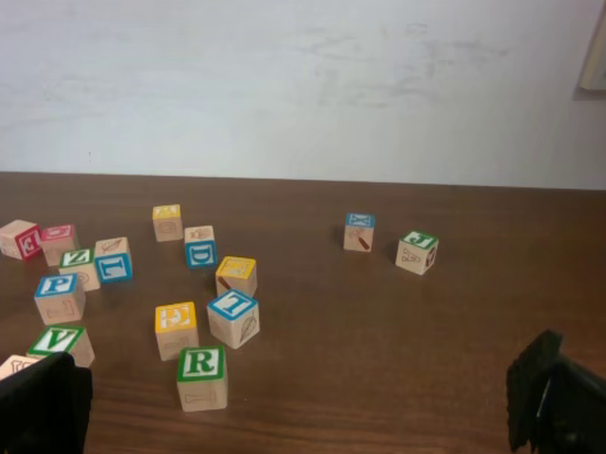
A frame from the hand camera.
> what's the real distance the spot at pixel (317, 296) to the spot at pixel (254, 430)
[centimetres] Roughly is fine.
15 centimetres
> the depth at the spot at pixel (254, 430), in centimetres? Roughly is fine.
27 centimetres
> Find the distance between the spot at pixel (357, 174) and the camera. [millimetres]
621 millimetres
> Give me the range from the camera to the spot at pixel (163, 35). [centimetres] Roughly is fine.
53 centimetres
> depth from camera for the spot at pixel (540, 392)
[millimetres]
86 millimetres
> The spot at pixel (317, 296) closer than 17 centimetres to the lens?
No
